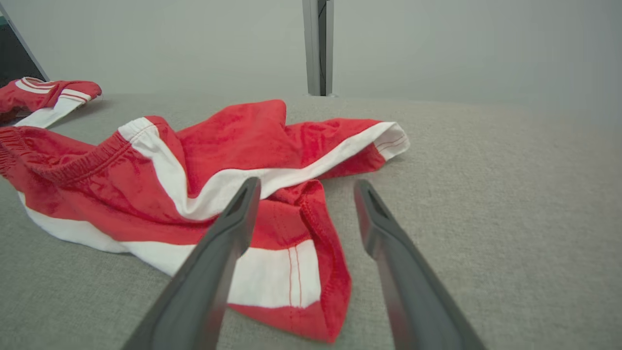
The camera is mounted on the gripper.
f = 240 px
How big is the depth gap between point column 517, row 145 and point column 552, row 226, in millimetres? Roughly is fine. Around 83 mm deeper.
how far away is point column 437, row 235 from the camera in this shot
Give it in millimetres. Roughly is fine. It's 168 mm away.
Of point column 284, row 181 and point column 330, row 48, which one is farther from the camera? Point column 330, row 48 is farther.
